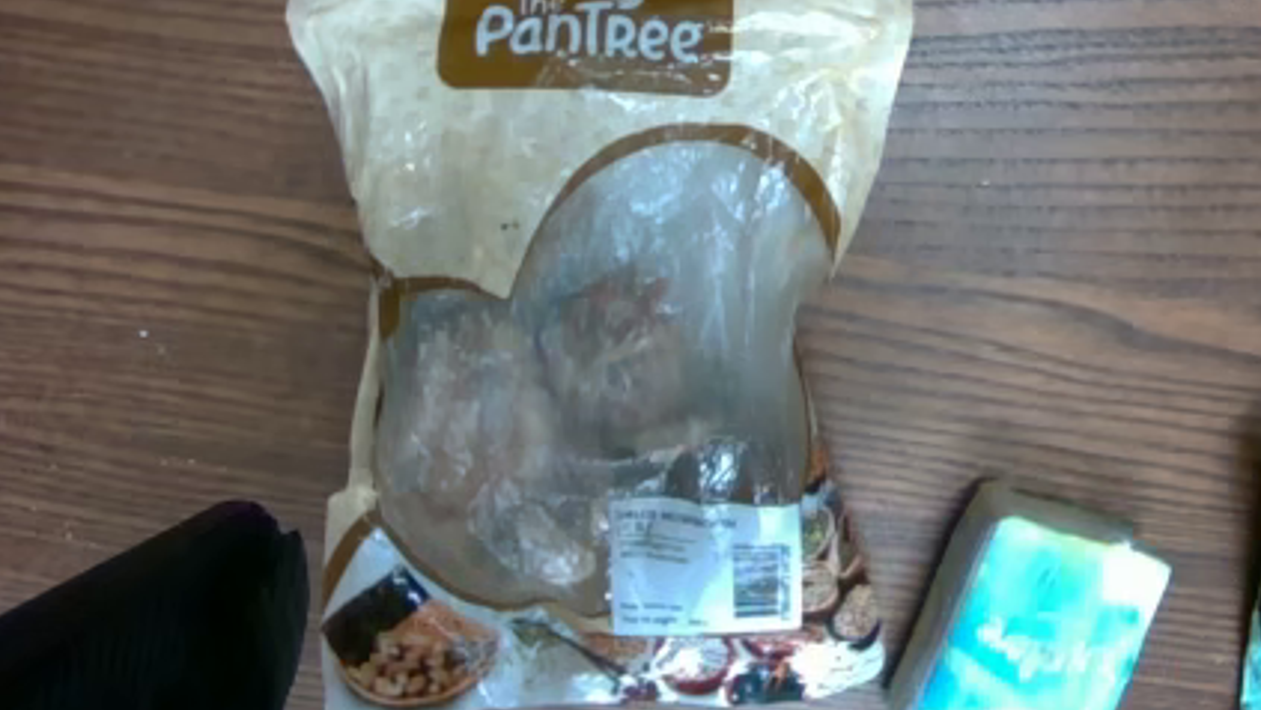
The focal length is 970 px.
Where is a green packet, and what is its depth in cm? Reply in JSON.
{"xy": [1044, 589], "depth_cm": 25.3}
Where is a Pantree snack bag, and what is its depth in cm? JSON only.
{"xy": [603, 49], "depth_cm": 22.9}
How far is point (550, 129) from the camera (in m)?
0.23
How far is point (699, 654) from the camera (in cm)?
25.6
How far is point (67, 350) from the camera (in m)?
0.27
